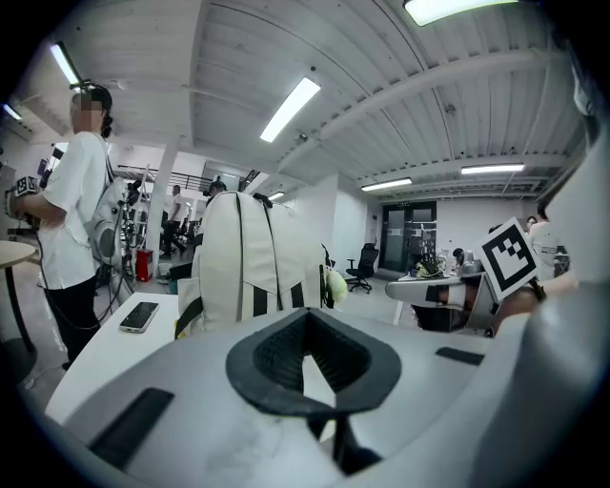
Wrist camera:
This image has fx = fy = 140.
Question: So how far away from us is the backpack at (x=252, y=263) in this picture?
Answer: 0.8 ft.

